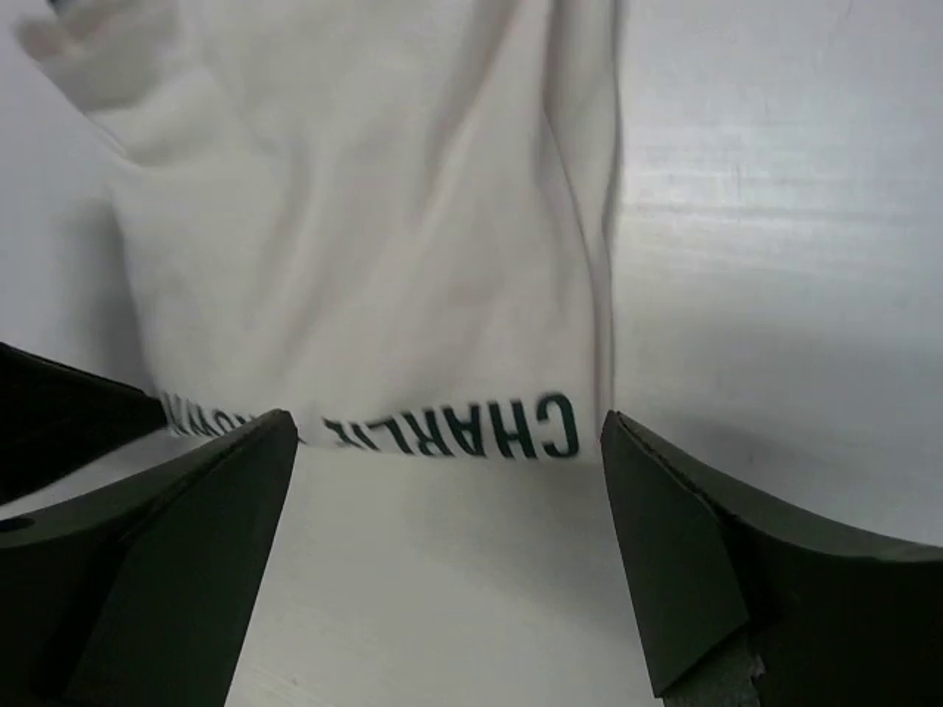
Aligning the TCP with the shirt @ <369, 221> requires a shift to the left.
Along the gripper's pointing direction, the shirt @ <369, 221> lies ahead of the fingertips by 4 inches.
